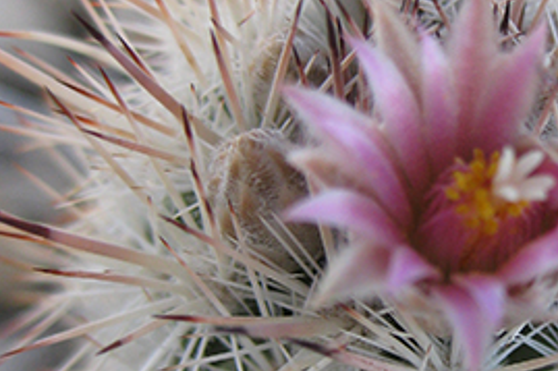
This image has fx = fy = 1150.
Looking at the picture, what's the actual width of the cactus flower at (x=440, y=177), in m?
Maybe 0.02 m.

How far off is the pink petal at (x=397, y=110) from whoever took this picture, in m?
Its depth is about 0.07 m.

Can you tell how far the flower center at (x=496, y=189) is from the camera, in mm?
Roughly 67 mm from the viewpoint.

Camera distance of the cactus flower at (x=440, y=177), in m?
That's 0.07 m.

